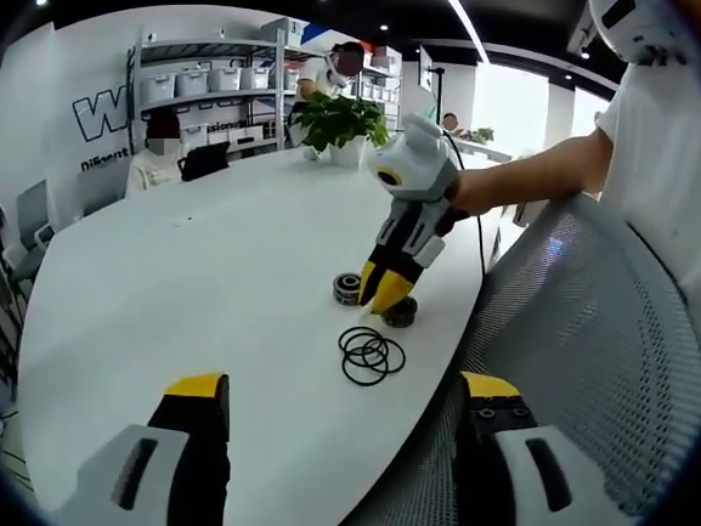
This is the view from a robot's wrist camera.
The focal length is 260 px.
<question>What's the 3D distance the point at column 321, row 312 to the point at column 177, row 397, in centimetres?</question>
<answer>22.4 centimetres</answer>
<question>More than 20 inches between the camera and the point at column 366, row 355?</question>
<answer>nope</answer>
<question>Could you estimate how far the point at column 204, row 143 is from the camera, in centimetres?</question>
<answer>196.1 centimetres</answer>
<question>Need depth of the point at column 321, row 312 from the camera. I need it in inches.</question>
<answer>11.6 inches</answer>
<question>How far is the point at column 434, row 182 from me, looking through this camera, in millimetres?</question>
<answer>223 millimetres</answer>
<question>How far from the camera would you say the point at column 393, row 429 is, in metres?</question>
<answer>0.178 metres</answer>
